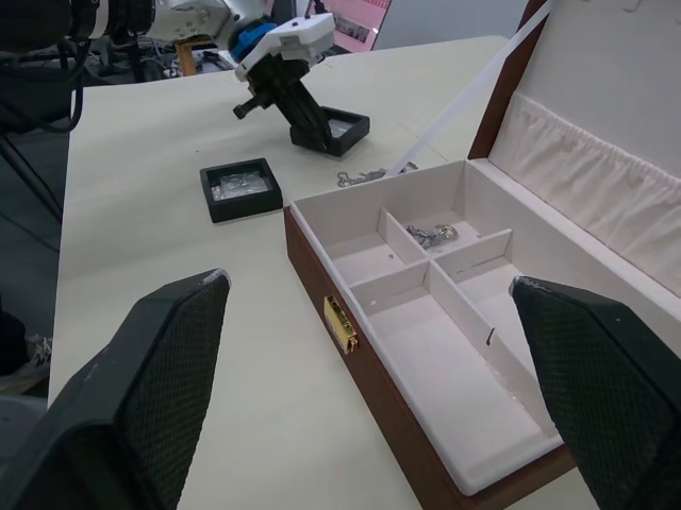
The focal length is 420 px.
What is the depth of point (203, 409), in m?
0.083
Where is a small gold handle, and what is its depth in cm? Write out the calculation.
Position in the image: (336, 319)
Opposite edges: (325, 297), (353, 350)
Span in pixels = √((353 - 325)² + (350 - 297)²) = 60 px
Actual span ≈ 3.6 cm
Distance from the camera = focal length × actual span / span in pixels = 420 × 3.6 / 60 = 25.2 cm
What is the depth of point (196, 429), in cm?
7.8
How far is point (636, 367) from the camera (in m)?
0.063
